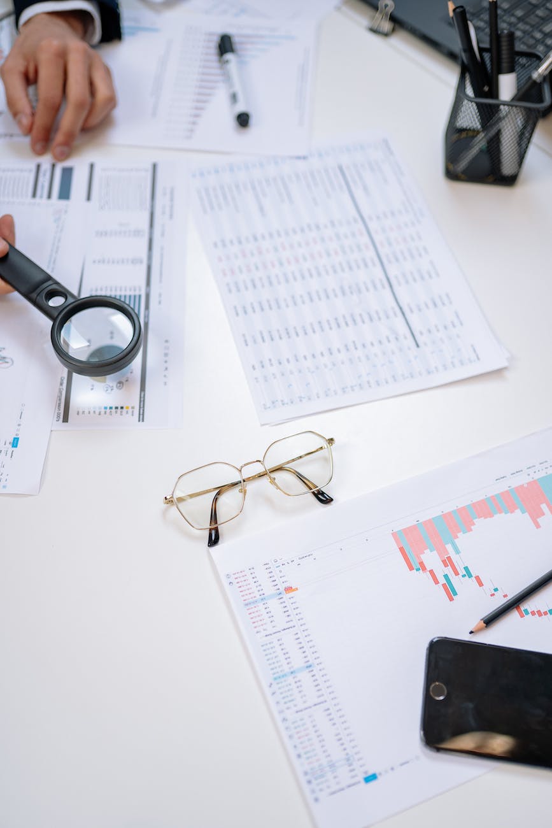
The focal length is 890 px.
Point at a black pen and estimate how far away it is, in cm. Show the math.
Location: (232, 80)
Edge pixels: (223, 35), (243, 126)
Size in pixels = √((243 - 223)² + (126 - 35)²) = 93 px
True size ≈ 9.9 cm
Depth = focal length × true size / size in pixels = 890 × 9.9 / 93 = 94.7 cm
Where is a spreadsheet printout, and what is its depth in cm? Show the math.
Location: (336, 281)
Edge pixels: (209, 166), (452, 380)
Size in pixels = √((452 - 209)² + (380 - 166)²) = 324 px
True size ≈ 30.4 cm
Depth = focal length × true size / size in pixels = 890 × 30.4 / 324 = 83.5 cm
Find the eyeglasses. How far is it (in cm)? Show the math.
Location: (230, 483)
Edge pixels: (165, 502), (331, 453)
Size in pixels = √((331 - 165)² + (502 - 453)²) = 173 px
True size ≈ 14.4 cm
Depth = focal length × true size / size in pixels = 890 × 14.4 / 173 = 74.1 cm
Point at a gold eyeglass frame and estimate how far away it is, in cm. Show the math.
Location: (254, 477)
Edge pixels: (178, 510), (332, 455)
Size in pixels = √((332 - 178)² + (510 - 455)²) = 164 px
True size ≈ 13.5 cm
Depth = focal length × true size / size in pixels = 890 × 13.5 / 164 = 73.3 cm
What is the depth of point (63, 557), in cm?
70.7
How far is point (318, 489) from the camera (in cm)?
73.6
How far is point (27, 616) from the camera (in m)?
0.687
